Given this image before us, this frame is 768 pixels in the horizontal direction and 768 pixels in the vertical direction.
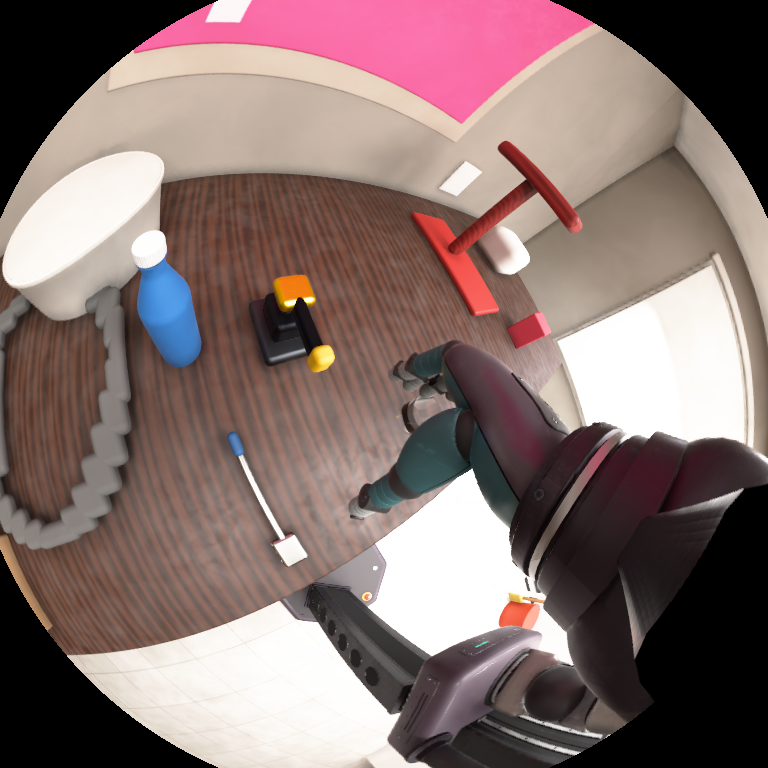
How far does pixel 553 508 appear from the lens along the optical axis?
49mm

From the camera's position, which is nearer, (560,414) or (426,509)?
(426,509)

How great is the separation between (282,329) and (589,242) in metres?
2.206

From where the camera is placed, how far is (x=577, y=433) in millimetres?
61

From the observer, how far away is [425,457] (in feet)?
0.330

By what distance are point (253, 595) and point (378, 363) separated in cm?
46.4

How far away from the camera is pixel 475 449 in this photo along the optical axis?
0.085 meters

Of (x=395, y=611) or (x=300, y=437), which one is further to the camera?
(x=395, y=611)

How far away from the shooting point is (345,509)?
0.366 metres

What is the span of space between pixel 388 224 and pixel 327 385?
555 millimetres

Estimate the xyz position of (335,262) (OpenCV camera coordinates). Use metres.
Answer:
(-0.107, -0.269, 0.507)

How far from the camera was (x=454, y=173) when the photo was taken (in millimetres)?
746

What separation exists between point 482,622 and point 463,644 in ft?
6.975

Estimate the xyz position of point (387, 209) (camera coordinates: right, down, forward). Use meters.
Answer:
(0.012, -0.573, 0.691)

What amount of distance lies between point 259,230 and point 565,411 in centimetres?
246.3

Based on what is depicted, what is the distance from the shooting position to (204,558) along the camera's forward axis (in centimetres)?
23.0

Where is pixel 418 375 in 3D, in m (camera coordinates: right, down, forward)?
(0.025, -0.006, 0.181)

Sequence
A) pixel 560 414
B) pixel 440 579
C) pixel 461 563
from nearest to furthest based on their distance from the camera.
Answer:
pixel 440 579 → pixel 461 563 → pixel 560 414

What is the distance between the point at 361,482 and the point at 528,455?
366 millimetres

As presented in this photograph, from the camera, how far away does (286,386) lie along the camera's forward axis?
37.9cm

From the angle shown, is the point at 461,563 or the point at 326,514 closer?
the point at 326,514

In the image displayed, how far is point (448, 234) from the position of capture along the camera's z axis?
79.2 centimetres

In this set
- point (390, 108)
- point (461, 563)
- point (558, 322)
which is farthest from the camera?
point (558, 322)
